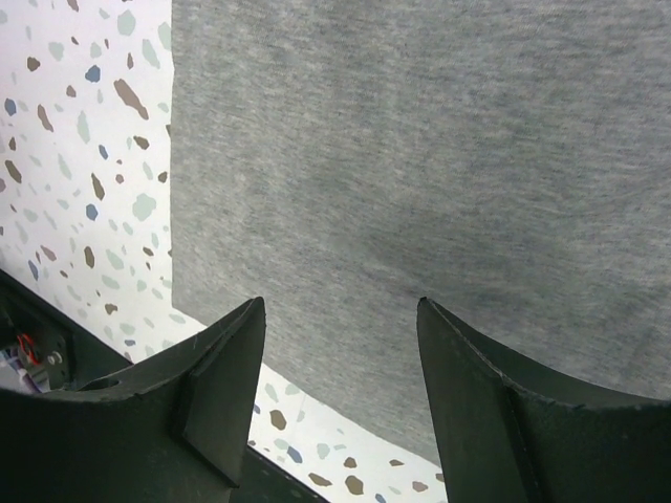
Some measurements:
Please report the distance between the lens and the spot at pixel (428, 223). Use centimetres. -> It's roughly 15.5 cm from the lens.
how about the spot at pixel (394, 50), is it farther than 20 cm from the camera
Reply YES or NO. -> NO
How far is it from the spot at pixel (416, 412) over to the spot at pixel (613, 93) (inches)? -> It comes to 5.9 in.
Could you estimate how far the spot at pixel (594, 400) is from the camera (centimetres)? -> About 6.2 cm.
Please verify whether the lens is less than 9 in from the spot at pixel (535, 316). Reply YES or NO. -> YES
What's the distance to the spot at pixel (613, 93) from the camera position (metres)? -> It's roughly 0.110 m from the lens.
